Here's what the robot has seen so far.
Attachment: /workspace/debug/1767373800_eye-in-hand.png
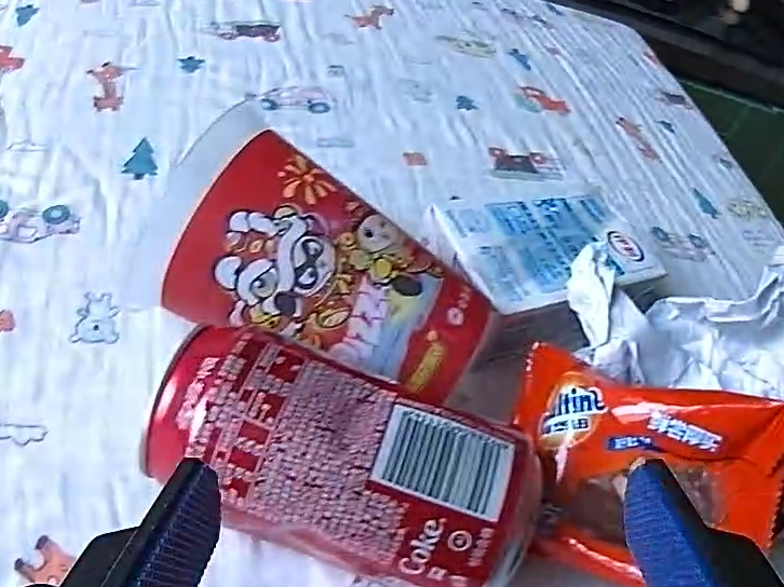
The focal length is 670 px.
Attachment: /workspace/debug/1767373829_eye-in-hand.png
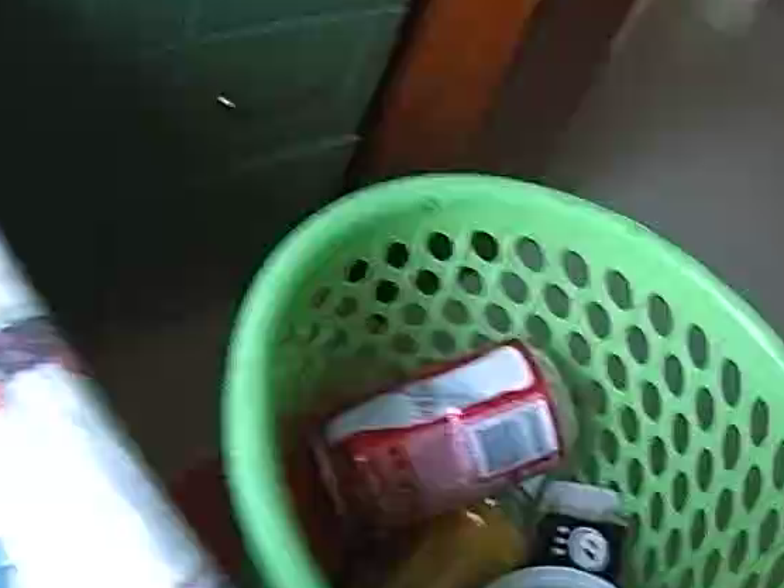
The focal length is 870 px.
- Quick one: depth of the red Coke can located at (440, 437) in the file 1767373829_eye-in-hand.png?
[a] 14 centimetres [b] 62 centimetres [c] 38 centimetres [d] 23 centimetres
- c
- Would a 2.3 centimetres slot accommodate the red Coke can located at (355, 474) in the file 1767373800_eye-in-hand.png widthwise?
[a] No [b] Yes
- a
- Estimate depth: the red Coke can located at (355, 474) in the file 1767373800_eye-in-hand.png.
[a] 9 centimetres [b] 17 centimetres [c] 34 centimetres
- b
